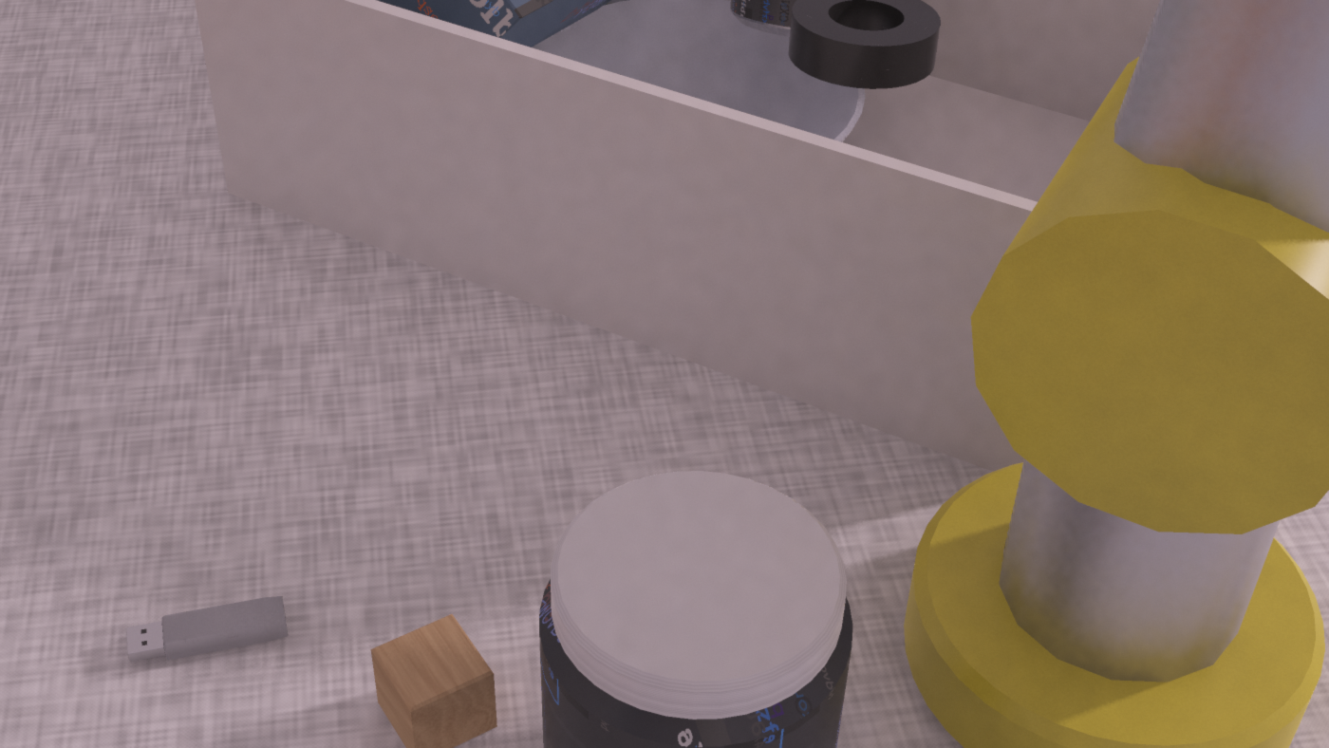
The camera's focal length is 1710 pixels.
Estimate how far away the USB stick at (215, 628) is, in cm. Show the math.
Actual size: about 5.2 cm
Edges: (127, 644), (285, 616)
Apparent size = sqrt((285 - 127)^2 + (644 - 616)^2) = 160 px
Distance from the camera = focal length * actual size / apparent size = 1710 * 5.2 / 160 = 55.6 cm
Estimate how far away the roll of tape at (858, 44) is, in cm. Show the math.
Actual size: about 6.1 cm
Edges: (789, 44), (937, 44)
Apparent size = 937 - 789 = 148 px
Distance from the camera = focal length * actual size / apparent size = 1710 * 6.1 / 148 = 70.5 cm
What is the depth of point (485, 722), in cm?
55.2
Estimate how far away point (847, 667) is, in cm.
46.8
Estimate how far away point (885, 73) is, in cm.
69.9
